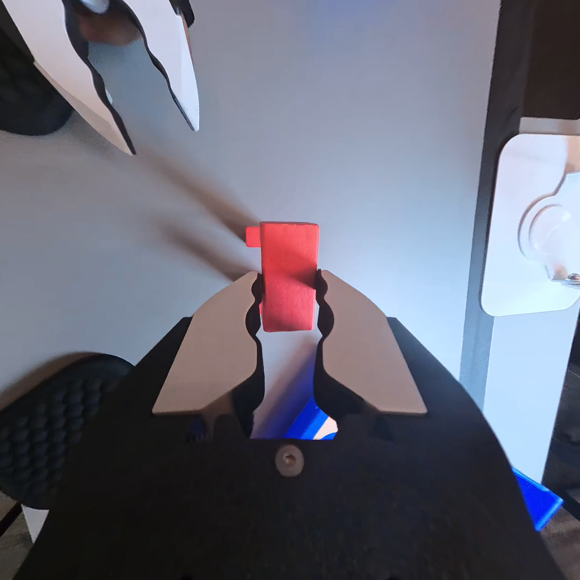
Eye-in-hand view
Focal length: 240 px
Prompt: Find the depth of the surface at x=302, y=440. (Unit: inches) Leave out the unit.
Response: 2.1

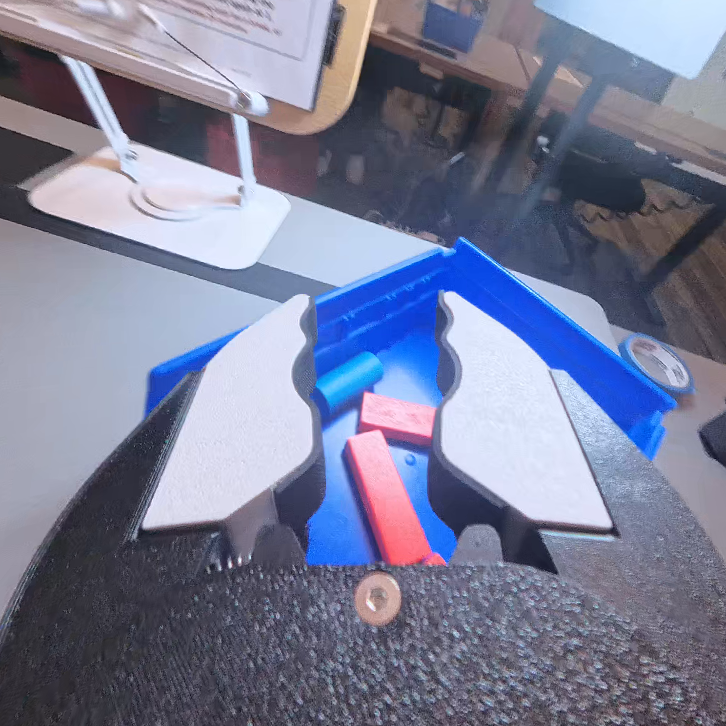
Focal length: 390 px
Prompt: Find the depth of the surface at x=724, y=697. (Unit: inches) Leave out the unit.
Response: 1.9

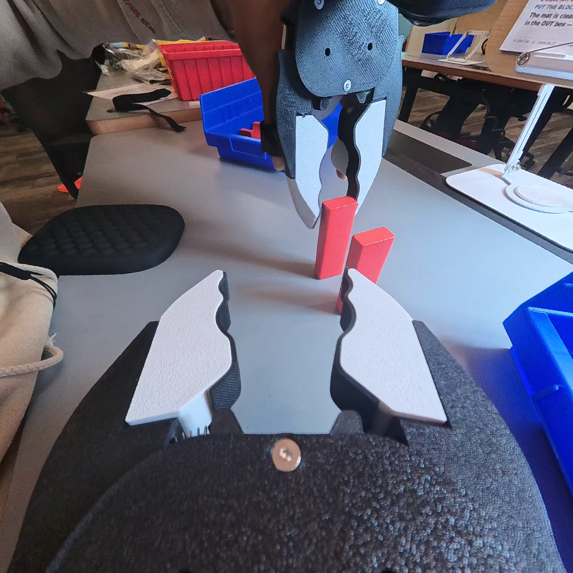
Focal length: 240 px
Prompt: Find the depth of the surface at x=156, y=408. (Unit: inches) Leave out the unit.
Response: 2.4

